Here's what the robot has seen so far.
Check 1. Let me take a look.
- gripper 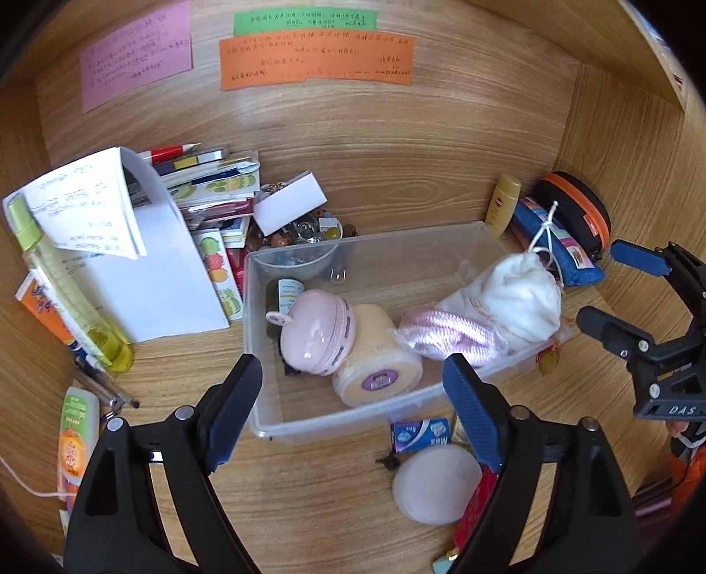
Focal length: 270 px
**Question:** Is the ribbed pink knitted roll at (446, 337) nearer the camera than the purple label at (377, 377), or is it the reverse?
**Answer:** ribbed pink knitted roll

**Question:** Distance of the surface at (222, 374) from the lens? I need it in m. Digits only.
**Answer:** 0.226

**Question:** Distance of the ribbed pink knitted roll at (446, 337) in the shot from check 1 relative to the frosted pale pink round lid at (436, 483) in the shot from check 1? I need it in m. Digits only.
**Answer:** 0.106

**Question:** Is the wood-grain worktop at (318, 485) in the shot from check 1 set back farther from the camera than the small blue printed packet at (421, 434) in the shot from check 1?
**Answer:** No

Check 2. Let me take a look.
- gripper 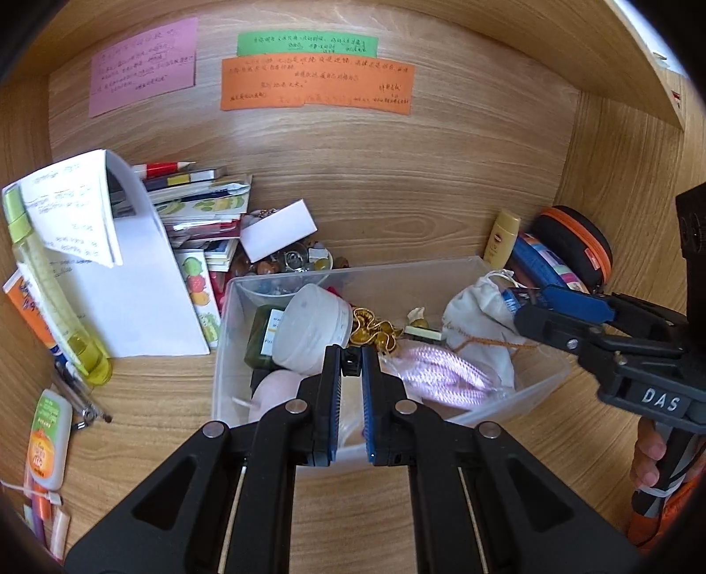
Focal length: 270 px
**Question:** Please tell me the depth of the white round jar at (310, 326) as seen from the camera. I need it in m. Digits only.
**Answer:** 0.173

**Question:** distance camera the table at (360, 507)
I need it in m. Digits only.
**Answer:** 0.146

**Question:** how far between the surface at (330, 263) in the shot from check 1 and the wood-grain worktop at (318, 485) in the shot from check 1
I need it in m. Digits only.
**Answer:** 0.203

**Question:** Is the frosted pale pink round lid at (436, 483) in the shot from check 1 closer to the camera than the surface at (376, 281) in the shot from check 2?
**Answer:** Yes

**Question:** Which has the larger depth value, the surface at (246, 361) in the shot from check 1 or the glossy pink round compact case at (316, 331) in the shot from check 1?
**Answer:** glossy pink round compact case at (316, 331) in the shot from check 1

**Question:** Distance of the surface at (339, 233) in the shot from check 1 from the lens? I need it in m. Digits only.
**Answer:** 0.288

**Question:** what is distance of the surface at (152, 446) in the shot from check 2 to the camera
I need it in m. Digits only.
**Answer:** 0.152

